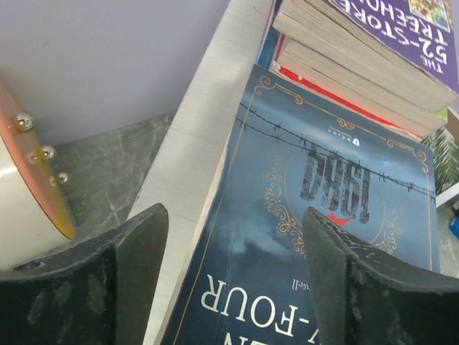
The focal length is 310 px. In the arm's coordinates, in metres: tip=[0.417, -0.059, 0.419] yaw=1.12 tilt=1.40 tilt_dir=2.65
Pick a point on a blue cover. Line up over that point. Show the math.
Blue cover: at (314, 157)
Going straight down, the gripper lands at: (232, 213)
Offset right in the image ≈ 0.050 m
Offset up in the image ≈ 0.043 m
Image right, in the arm's axes = (cos(yaw), sin(yaw)) = (cos(1.12), sin(1.12)) = (0.436, 0.900)
Image up, in the arm's axes = (-sin(yaw), cos(yaw)) = (-0.900, 0.436)
Move = offset right * image right + offset up * image up = 0.050 * (0.436, 0.900) + 0.043 * (-0.900, 0.436) = (-0.017, 0.064) m
Goal = tip + move = (0.417, -0.059) + (-0.017, 0.064) = (0.400, 0.005) m
Distance to move = sqrt((-0.017)^2 + 0.064^2) = 0.066 m
Already lined up (within 0.02 m)? 0.066 >= 0.02, so no
